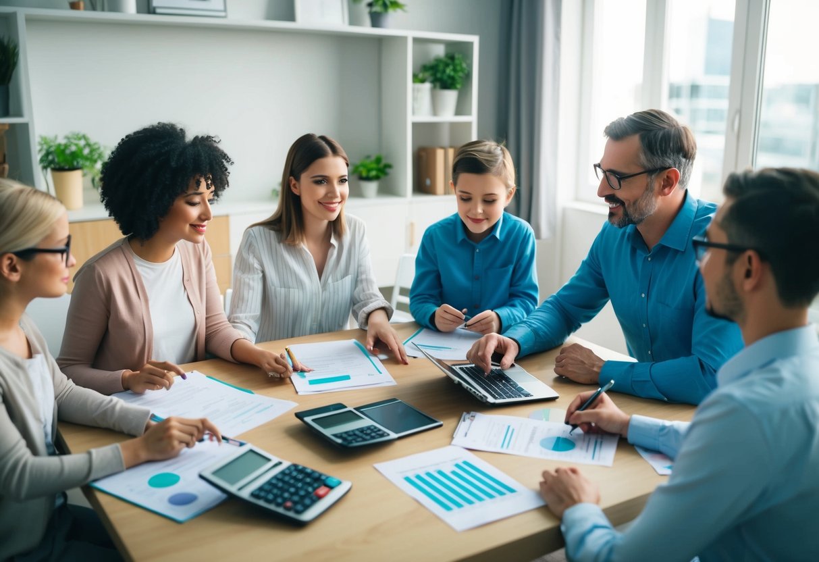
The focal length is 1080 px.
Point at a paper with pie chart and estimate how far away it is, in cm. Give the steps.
Location: (534, 438)
Opposite edges: (456, 428), (616, 450)
Apparent span = sqrt((616 - 456)^2 + (450 - 428)^2) = 162 px
Real span ≈ 25.5 cm
Distance from the camera = focal length * real span / apparent span = 1080 * 25.5 / 162 = 170.0 cm
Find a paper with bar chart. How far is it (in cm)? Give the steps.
Location: (211, 404)
Opposite edges: (113, 394), (292, 407)
Apparent span = sqrt((292 - 113)^2 + (407 - 394)^2) = 179 px
Real span ≈ 30.3 cm
Distance from the camera = focal length * real span / apparent span = 1080 * 30.3 / 179 = 182.8 cm
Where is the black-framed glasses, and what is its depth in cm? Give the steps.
Location: (707, 244)
Opposite edges: (691, 244), (764, 254)
Apparent span = sqrt((764 - 691)^2 + (254 - 244)^2) = 74 px
Real span ≈ 10.3 cm
Distance from the camera = focal length * real span / apparent span = 1080 * 10.3 / 74 = 150.3 cm
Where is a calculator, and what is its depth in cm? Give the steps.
Location: (276, 484)
Opposite edges: (207, 468), (338, 499)
Apparent span = sqrt((338 - 207)^2 + (499 - 468)^2) = 135 px
Real span ≈ 19.1 cm
Distance from the camera = focal length * real span / apparent span = 1080 * 19.1 / 135 = 152.8 cm
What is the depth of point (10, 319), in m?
1.68
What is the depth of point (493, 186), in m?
2.33
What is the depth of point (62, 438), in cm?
171.3
